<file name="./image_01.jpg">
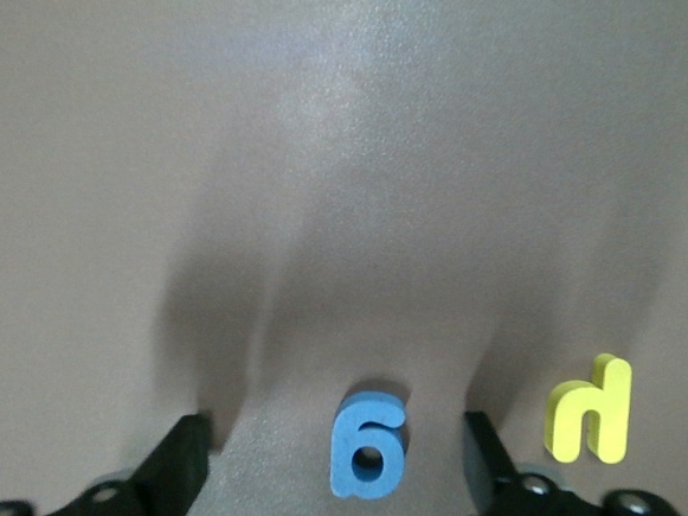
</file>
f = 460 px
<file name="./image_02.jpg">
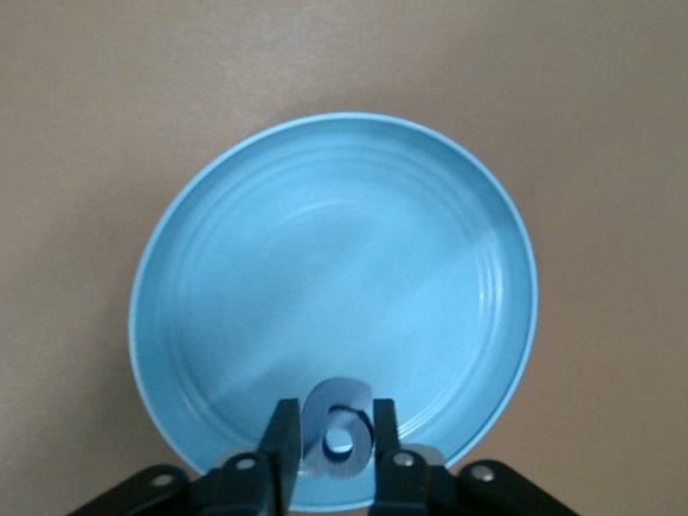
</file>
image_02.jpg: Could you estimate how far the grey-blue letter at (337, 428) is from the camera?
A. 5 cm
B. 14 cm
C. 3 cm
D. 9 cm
B

